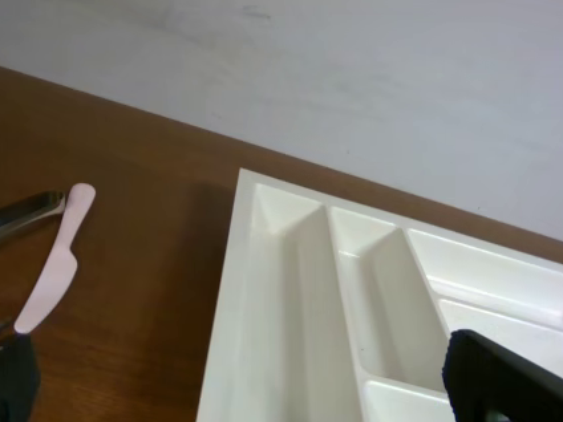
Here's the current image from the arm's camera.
Query: Which is further into the scene, the point at [329, 397] or the point at [489, 94]? Reply in plain English.
Result: Of the point at [329, 397] and the point at [489, 94], the one sitting further away is the point at [489, 94].
Query: Which of the point at [402, 133] or the point at [335, 409] is the shorter distance from the camera? Reply in plain English.
Result: Checking the point at [402, 133] against the point at [335, 409], the one with less depth is the point at [335, 409].
Query: distance camera the point at [167, 133]
A rough figure will do. Reply in plain English.
Result: As far as I can tell, the point at [167, 133] is 0.57 metres from the camera.
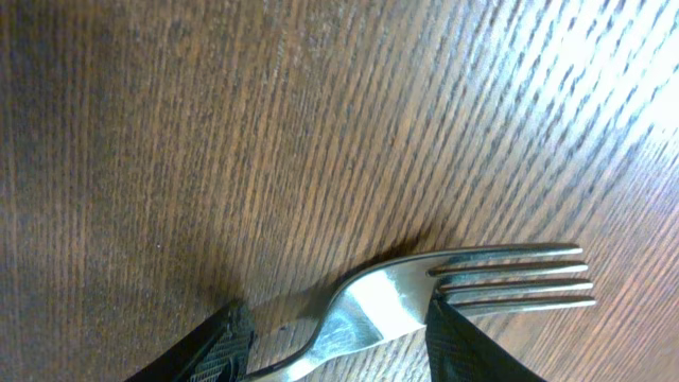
Query: Which is further into the scene, the point at [346, 358] or the point at [366, 143]? Reply in plain English.
Result: Of the point at [346, 358] and the point at [366, 143], the one sitting further away is the point at [346, 358].
Query: distance camera the point at [633, 105]
A rough figure will do. Reply in plain English.
Result: As far as I can tell, the point at [633, 105] is 0.09 metres from the camera.
